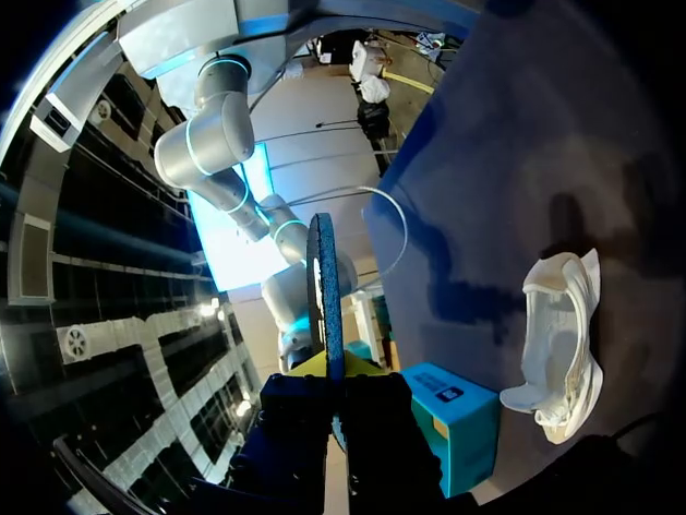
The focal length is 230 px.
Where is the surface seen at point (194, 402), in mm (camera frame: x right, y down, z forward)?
(-4006, 3890, 4360)

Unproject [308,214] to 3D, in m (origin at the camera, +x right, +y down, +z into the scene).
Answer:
(-0.332, -0.413, 2.165)

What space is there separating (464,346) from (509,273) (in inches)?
9.71

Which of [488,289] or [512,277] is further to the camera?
[488,289]

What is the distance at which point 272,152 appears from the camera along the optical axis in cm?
211.8

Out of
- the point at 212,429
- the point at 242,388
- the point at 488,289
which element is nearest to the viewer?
the point at 488,289

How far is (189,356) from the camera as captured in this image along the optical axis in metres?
4.906

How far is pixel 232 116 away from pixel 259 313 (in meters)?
2.097

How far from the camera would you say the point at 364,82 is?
1796 millimetres

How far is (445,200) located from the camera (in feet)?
1.502

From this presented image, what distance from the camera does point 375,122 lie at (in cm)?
200.4

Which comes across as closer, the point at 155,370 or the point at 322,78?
the point at 322,78

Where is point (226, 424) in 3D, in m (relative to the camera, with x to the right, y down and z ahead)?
(-3.794, 5.444, 5.328)

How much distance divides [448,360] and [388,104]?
2.219 metres

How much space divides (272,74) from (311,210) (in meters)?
1.734

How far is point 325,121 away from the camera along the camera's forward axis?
220.4cm

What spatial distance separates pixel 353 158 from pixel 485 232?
2145 millimetres

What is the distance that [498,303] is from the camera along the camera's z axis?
0.350 metres

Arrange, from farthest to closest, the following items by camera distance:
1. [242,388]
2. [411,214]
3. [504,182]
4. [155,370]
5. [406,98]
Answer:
[242,388] > [155,370] > [406,98] > [411,214] > [504,182]

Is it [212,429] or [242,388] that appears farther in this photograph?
[242,388]

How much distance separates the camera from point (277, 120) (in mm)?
2107

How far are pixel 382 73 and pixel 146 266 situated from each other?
601.3 centimetres

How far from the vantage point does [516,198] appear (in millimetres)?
271
